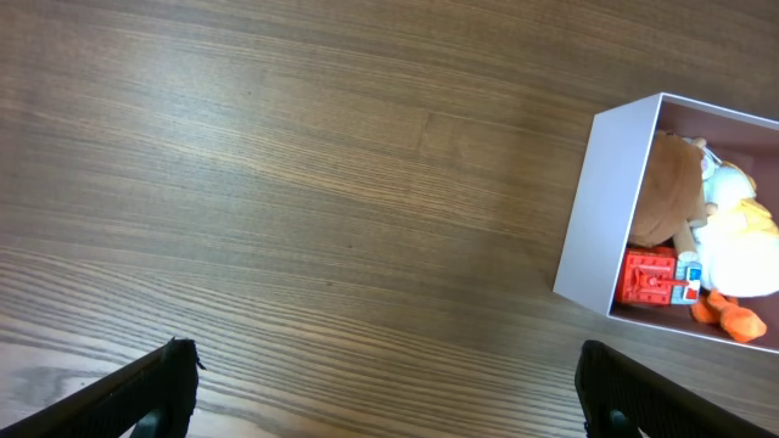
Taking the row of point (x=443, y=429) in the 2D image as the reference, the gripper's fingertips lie above it.
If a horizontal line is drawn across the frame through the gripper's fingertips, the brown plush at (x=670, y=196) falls above it.
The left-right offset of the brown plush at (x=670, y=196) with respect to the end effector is 9.3 in to the right.
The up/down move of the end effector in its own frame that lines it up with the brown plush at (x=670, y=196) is 2.2 in down.
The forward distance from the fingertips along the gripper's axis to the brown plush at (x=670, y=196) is 9.3 in.
